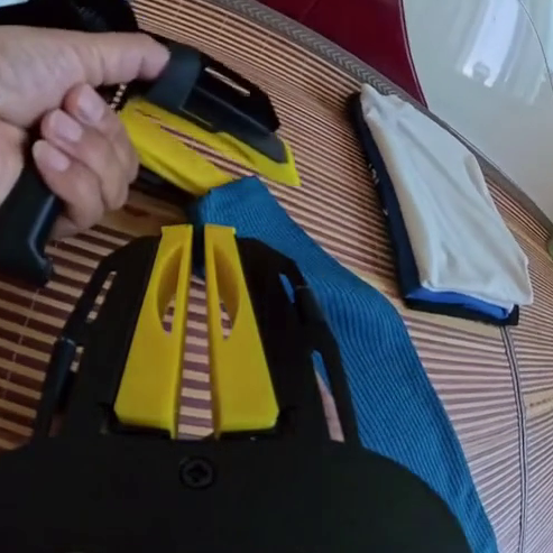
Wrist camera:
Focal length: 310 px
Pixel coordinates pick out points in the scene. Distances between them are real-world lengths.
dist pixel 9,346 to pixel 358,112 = 59.1 centimeters
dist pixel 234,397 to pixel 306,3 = 63.3 centimeters
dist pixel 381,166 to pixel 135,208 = 36.9 centimeters
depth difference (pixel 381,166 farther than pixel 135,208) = 21.8 centimeters
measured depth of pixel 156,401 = 6.3 centimeters
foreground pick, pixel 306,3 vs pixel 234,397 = Pixel 234,397
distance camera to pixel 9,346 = 14.8 centimeters
